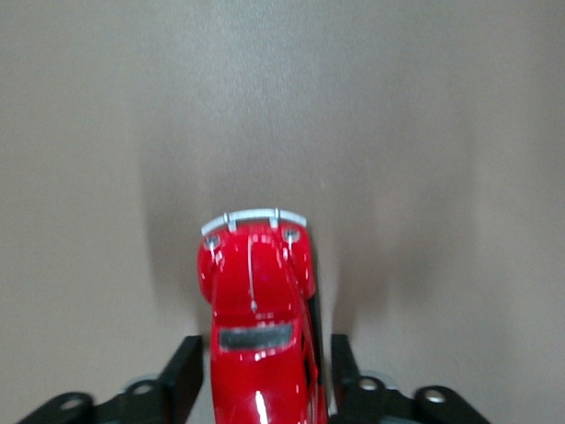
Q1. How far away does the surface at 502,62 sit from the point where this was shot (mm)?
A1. around 139 millimeters

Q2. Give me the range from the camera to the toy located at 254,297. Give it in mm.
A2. around 129 millimeters

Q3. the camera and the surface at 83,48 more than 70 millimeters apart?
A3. yep

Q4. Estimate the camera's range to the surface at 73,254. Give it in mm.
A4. around 157 millimeters

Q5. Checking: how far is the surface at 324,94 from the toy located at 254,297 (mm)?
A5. around 85 millimeters

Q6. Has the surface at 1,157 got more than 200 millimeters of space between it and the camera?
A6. nope

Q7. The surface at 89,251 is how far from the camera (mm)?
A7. around 157 millimeters

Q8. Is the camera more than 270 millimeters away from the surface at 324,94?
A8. nope

